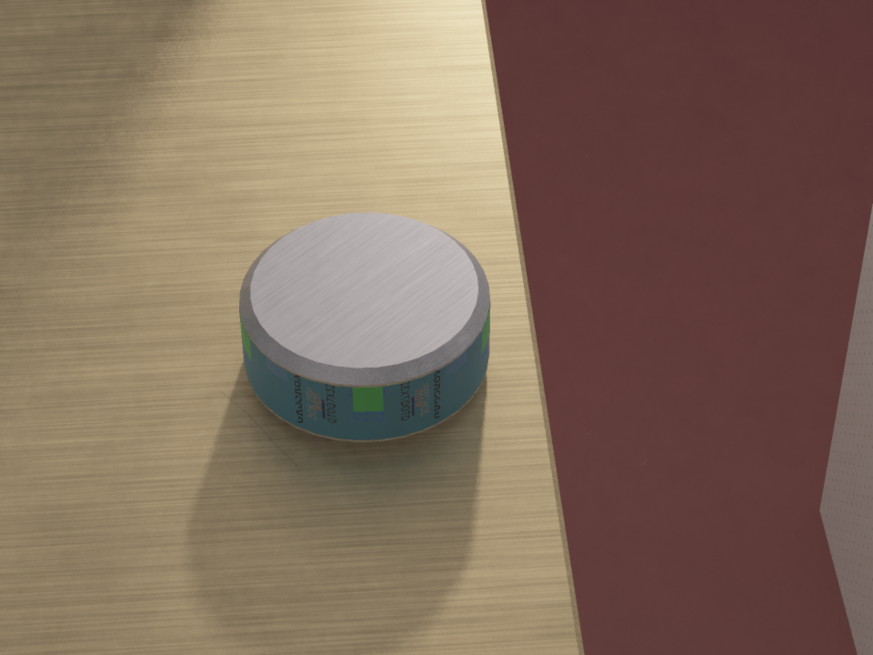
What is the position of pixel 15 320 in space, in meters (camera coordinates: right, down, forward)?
(-0.149, -0.002, 0.797)

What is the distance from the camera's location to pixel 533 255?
204.9 centimetres

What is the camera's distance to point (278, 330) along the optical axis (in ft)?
2.437

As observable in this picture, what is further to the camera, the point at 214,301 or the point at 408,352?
the point at 214,301

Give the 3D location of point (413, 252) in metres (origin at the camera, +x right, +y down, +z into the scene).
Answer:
(-0.008, -0.026, 0.770)

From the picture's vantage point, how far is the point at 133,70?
2.959 feet

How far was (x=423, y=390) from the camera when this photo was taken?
0.739 meters

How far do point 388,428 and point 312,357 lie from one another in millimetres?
36

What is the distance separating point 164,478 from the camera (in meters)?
0.743

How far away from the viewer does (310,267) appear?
0.765 m

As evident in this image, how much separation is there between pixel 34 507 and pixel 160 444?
4.8 centimetres

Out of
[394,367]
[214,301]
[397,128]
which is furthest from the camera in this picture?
[397,128]

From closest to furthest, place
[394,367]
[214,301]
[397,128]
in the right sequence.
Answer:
[394,367] < [214,301] < [397,128]

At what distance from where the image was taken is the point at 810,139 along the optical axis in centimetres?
216.7

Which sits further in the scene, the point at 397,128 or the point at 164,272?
the point at 397,128

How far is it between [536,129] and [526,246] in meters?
0.170

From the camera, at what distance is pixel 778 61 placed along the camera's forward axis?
88.85 inches

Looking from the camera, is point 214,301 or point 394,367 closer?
point 394,367

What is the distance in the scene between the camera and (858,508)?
1689mm

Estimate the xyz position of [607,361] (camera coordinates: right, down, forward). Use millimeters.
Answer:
(148, 30, 1950)

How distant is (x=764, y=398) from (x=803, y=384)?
3.9cm

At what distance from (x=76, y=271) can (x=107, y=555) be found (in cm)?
13.7
